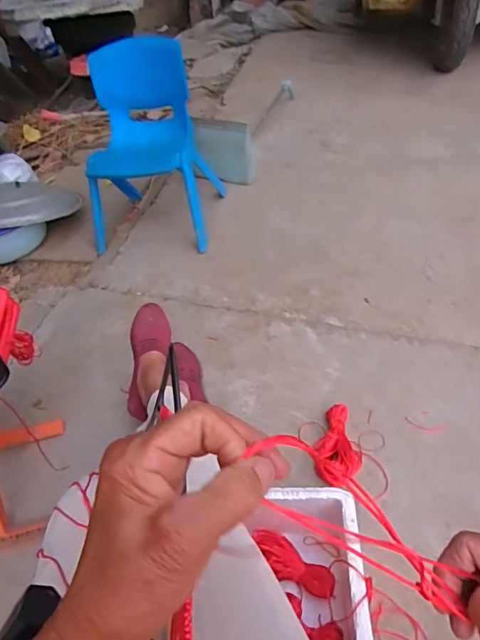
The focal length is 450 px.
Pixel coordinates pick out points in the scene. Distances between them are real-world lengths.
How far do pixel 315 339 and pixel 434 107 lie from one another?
152.7 centimetres

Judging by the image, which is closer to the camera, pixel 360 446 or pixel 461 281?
pixel 360 446

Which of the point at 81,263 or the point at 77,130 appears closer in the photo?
the point at 81,263

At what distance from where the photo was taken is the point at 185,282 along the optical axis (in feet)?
4.349

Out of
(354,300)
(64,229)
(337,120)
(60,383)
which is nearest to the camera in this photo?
(60,383)

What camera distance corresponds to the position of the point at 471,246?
132.8cm

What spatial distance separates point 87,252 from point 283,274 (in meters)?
0.685

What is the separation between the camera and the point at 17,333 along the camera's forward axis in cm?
88.5

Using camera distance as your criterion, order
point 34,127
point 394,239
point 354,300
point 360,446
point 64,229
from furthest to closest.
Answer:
point 34,127, point 64,229, point 394,239, point 354,300, point 360,446

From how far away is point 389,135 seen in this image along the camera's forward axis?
1.880 metres

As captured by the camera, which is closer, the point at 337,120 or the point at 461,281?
the point at 461,281

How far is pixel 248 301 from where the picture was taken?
49.00 inches

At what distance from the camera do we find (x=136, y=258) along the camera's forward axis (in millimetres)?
1429

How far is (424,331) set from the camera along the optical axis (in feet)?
3.653

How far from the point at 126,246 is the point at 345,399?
0.891m

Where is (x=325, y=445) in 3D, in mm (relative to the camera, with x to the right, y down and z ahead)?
(165, 244, 876)

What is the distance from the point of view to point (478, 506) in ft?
2.582

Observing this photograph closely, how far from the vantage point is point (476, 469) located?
2.732 ft

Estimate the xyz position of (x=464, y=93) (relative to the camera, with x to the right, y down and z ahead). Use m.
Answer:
(1.063, -1.073, 2.138)

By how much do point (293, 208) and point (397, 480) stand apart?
0.999 meters

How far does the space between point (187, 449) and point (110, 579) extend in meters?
0.062

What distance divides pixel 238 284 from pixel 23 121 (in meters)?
1.690

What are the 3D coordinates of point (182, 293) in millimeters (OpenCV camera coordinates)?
(-164, -76, 1290)
